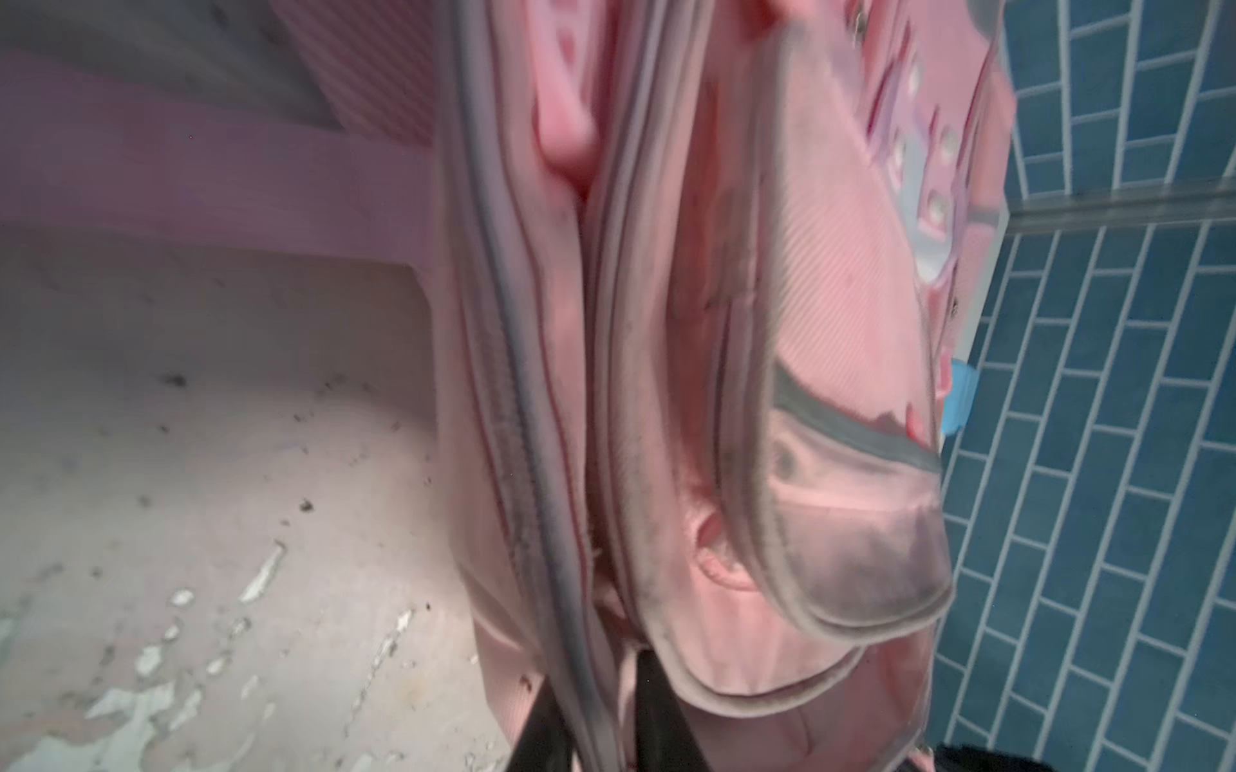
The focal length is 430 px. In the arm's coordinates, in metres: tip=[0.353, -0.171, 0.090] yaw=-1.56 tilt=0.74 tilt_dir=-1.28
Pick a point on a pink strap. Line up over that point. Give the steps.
Pink strap: pixel (118, 156)
Where the gripper would land: (446, 525)
Offset right in the image ≈ -0.057 m
Offset up in the image ≈ 0.099 m
Image right, in the arm's axes = (cos(yaw), sin(yaw)) = (cos(-1.56), sin(-1.56)) = (0.011, -1.000)
Image up, in the arm's axes = (-sin(yaw), cos(yaw)) = (1.000, 0.011)
Move = offset right × image right + offset up × image up = -0.057 × (0.011, -1.000) + 0.099 × (1.000, 0.011) = (0.098, 0.058) m
Goal = tip + move = (0.353, -0.171) + (0.098, 0.058) = (0.451, -0.113) m
Distance to move = √(0.098² + 0.058²) = 0.114 m
Lined up to begin with (within 0.02 m)? 0.114 ≥ 0.02, so no
